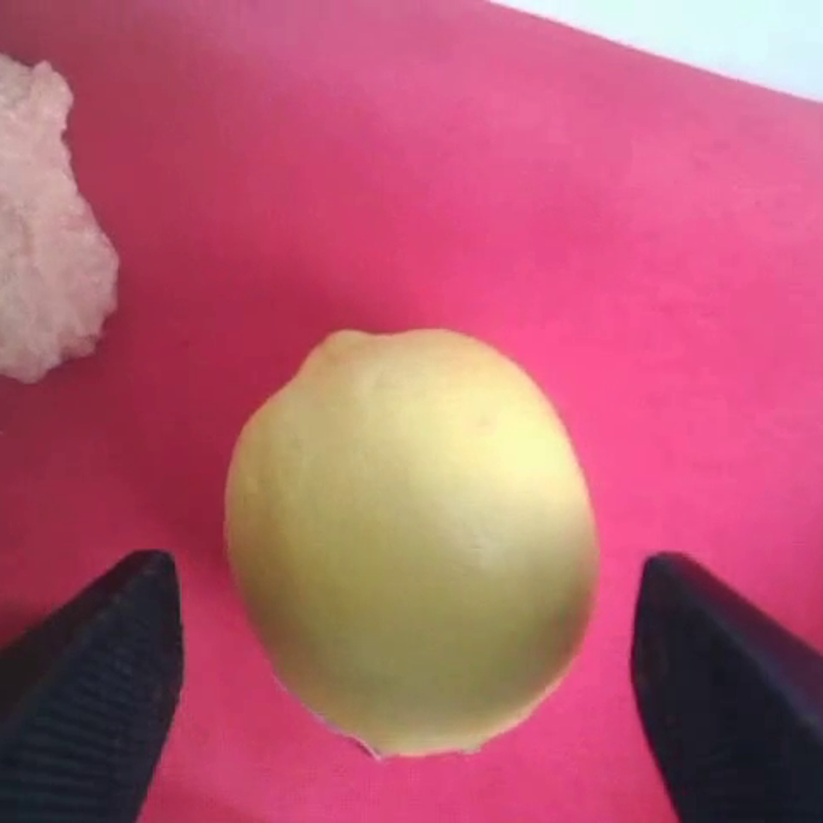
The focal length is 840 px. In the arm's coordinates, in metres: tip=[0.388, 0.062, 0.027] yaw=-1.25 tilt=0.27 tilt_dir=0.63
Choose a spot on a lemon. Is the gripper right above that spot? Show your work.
Lemon: pixel (408, 515)
Where the gripper would land: (415, 614)
Gap right in the picture ≈ -0.001 m
Gap up in the picture ≈ 0.017 m
Picture right, in the arm's axes = (cos(yaw), sin(yaw)) = (cos(-1.25), sin(-1.25)) = (0.315, -0.949)
Picture up, in the arm's axes = (-sin(yaw), cos(yaw)) = (0.949, 0.315)
Move = gap right × picture right + gap up × picture up = -0.001 × (0.315, -0.949) + 0.017 × (0.949, 0.315) = (0.016, 0.006) m
New position = tip + move = (0.388, 0.062) + (0.016, 0.006) = (0.404, 0.068) m
Length of the move = √(0.016² + 0.006²) = 0.017 m
Lined up (within 0.02 m)? 0.017 < 0.02, so yes
